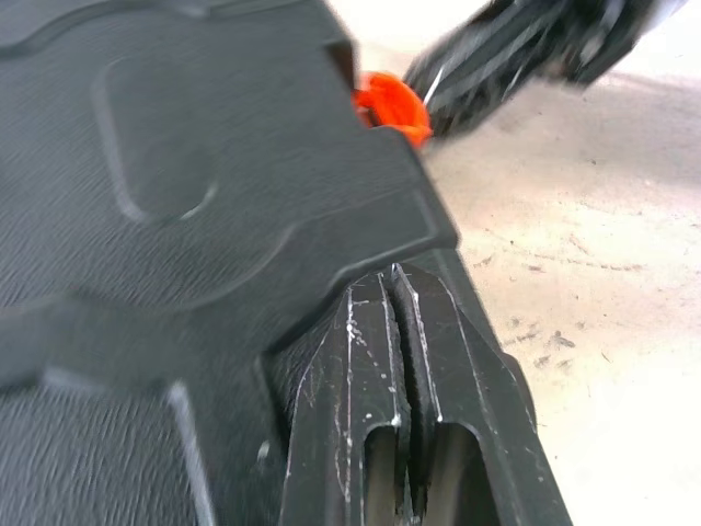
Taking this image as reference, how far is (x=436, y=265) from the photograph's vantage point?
0.412 ft

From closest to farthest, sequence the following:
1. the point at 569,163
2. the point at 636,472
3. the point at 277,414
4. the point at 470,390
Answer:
the point at 470,390, the point at 277,414, the point at 636,472, the point at 569,163

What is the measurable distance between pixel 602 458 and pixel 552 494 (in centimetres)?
10.0

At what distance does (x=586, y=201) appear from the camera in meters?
0.177

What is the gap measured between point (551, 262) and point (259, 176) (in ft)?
0.367

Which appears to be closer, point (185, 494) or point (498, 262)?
point (185, 494)

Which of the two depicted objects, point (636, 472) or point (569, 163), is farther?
point (569, 163)

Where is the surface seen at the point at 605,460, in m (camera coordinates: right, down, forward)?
(0.078, 0.060, 0.132)

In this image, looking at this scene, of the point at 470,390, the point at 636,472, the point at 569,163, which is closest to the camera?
the point at 470,390

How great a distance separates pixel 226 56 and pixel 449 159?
3.61 inches

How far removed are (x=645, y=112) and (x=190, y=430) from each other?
23.3 cm

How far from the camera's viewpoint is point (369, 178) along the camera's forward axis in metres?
0.127

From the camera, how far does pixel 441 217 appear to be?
0.135 m

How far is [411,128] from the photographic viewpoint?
0.131 metres

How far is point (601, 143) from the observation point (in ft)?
0.629

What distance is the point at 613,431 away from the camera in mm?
136

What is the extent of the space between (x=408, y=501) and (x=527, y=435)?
2.1 cm

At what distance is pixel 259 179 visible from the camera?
0.382ft

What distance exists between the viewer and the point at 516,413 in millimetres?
60

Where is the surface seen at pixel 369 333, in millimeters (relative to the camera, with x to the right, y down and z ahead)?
(3, 11, 70)

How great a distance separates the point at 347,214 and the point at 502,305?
70 mm

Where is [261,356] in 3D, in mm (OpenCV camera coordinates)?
(-19, 19, 89)
